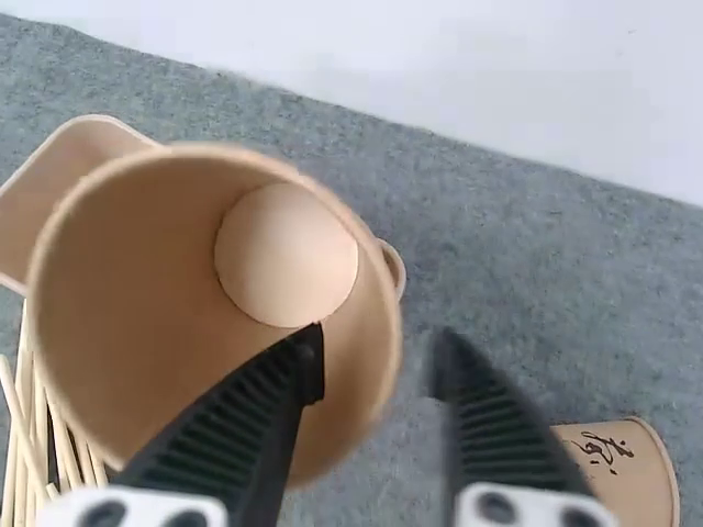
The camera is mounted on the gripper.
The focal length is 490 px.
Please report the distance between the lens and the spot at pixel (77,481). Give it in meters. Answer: 0.285 m
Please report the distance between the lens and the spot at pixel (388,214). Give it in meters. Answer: 0.381 m
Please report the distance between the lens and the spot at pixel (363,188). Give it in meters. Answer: 0.389 m
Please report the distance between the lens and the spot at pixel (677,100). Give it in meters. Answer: 0.354 m
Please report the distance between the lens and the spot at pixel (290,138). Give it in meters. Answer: 0.401 m
